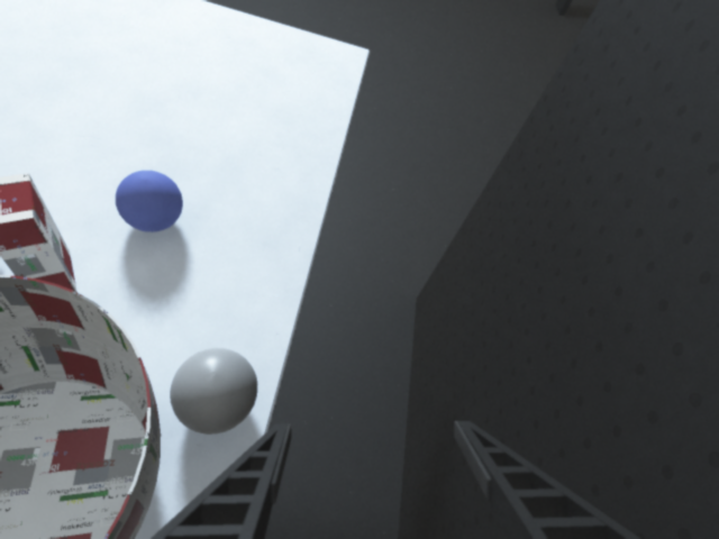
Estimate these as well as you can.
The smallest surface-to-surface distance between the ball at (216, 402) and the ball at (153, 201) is 137 mm.
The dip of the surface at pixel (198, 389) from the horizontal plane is 25°.
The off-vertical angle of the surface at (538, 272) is 0°.
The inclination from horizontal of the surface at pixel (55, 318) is 86°.
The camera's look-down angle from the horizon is 52°.
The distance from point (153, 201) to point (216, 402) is 192 mm.
